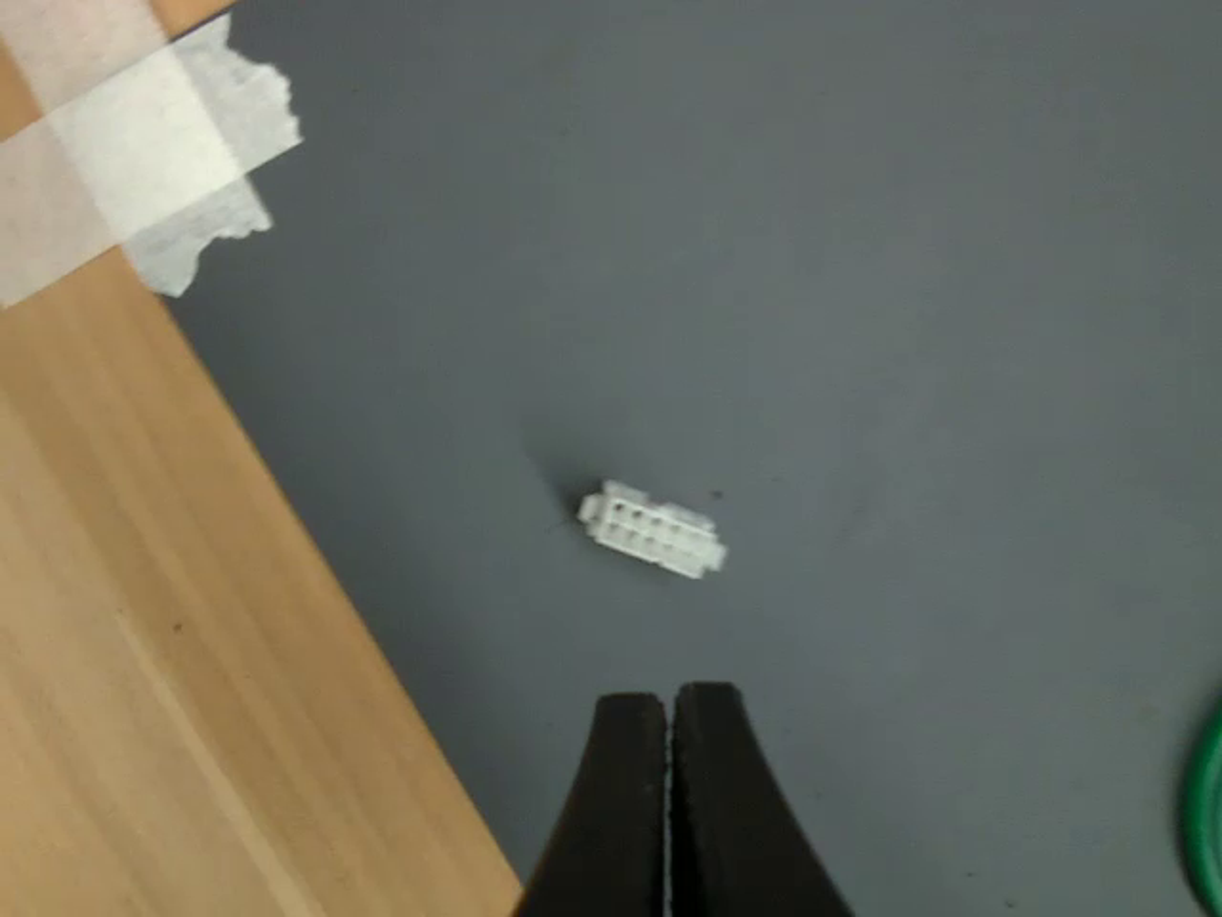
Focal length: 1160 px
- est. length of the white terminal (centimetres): 3
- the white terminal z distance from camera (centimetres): 24
